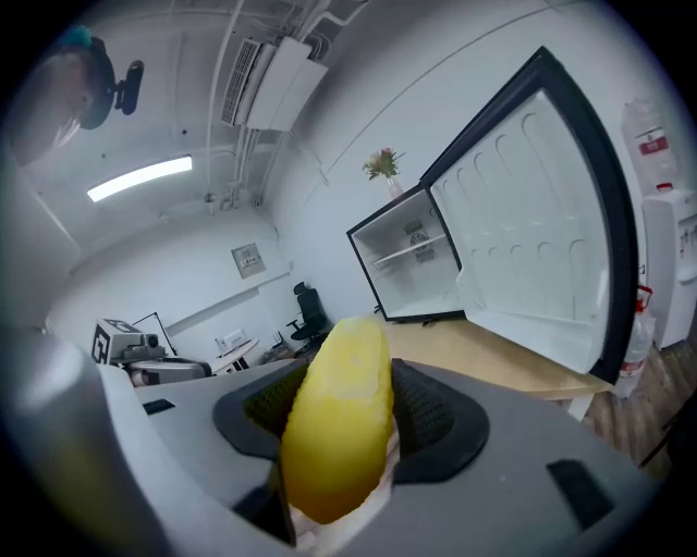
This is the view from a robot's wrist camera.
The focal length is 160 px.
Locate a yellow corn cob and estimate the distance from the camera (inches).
(340, 412), 3.0 inches

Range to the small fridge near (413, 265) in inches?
30.7 inches

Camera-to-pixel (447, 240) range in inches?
24.7 inches

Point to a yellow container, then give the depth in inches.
can't see any yellow container

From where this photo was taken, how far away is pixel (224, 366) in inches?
49.6 inches

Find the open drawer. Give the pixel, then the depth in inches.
not in frame

